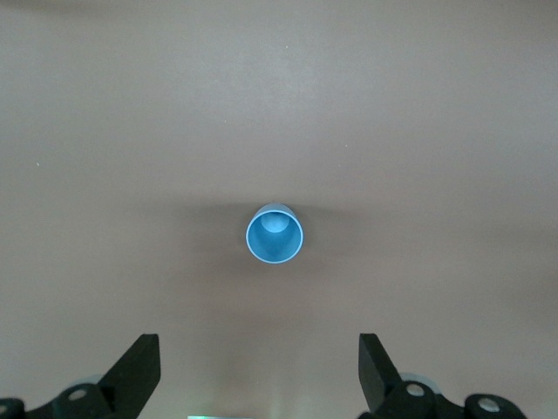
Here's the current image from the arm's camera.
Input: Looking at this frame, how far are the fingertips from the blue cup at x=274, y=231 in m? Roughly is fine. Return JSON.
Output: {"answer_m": 0.41}
